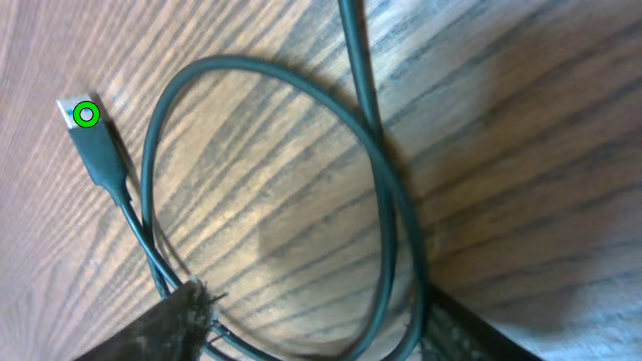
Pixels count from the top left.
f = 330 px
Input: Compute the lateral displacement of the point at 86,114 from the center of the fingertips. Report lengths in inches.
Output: left by 4.0 inches
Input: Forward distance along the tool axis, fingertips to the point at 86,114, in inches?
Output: 2.6 inches
